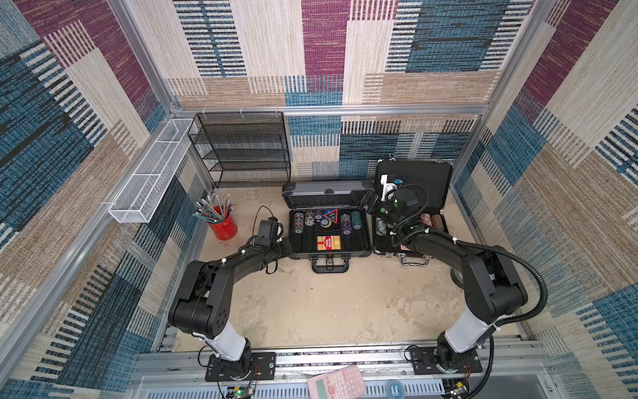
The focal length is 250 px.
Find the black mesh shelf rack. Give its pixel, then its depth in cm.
(239, 149), 112.1 cm
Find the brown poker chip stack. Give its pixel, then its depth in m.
(438, 226), 1.013 m
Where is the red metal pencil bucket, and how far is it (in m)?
(226, 229), 0.979 m
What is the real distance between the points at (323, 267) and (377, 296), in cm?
21.4
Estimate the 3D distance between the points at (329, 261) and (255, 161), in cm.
57.8
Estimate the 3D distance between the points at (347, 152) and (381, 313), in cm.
67.9
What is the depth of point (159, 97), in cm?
88.8
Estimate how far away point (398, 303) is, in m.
0.868
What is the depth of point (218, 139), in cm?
107.2
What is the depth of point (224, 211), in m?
0.980
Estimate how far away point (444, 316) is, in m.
0.841
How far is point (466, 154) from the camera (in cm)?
111.4
